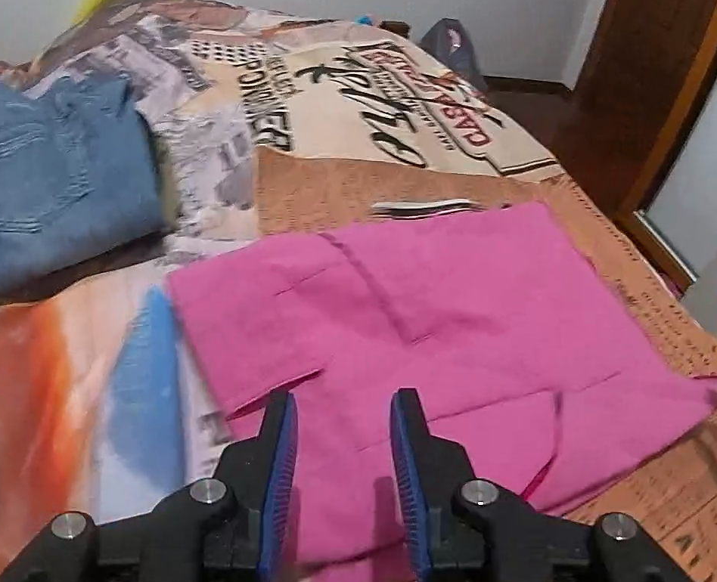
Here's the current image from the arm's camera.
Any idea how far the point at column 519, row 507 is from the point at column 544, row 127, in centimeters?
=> 211.5 centimeters.
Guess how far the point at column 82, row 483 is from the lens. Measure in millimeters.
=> 178 millimeters.
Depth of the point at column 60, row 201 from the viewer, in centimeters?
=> 29.6 centimeters.
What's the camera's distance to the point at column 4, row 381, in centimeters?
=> 22.0 centimeters.
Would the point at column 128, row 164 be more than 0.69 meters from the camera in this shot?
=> No.
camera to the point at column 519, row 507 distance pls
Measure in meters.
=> 0.073 meters.
